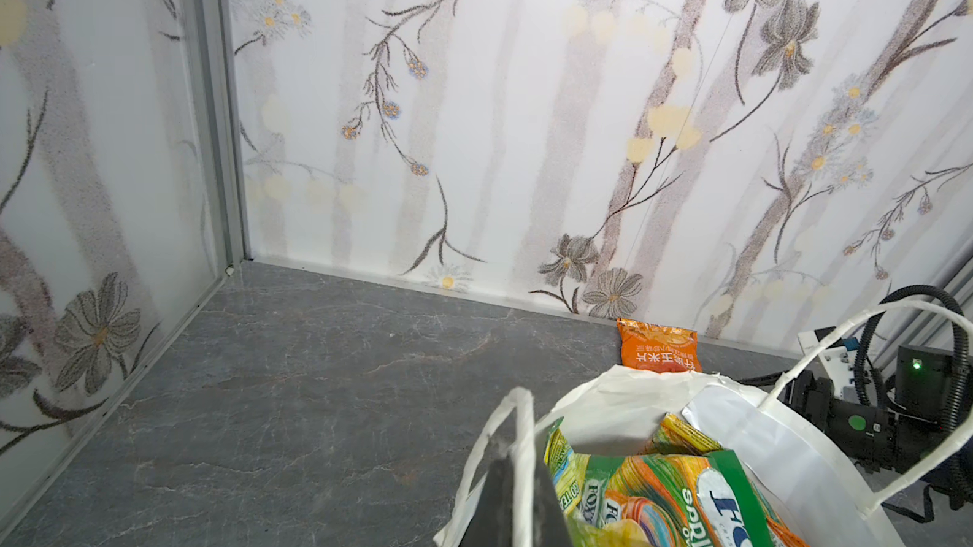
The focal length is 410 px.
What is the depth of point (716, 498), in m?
0.23
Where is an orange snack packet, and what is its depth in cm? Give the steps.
Position in the image: (657, 348)
Opposite edges: (622, 342), (696, 355)
Apparent size = √((696 − 622)² + (355 − 342)²) = 75 px
True size ≈ 11.2 cm
Distance from the camera = focal length × true size ÷ apparent size = 410 × 11.2 ÷ 75 = 61.2 cm
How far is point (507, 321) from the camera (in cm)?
63.1
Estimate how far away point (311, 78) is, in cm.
51.5
